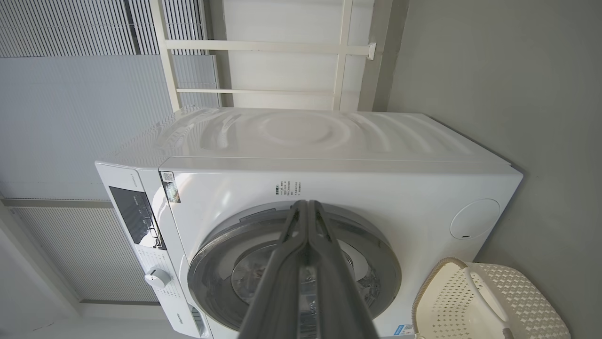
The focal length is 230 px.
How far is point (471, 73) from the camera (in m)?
0.54
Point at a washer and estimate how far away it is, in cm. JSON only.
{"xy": [205, 180], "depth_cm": 38.3}
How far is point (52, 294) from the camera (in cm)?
167.3
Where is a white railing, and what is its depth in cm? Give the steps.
Pixel: (341, 50)
Edges: (160, 55), (373, 55)
Apparent span = 373 − 160 = 213 px
Actual span ≈ 89.6 cm
Distance = focal length × actual span / apparent span = 230 × 89.6 / 213 = 96.8 cm
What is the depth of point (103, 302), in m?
1.89
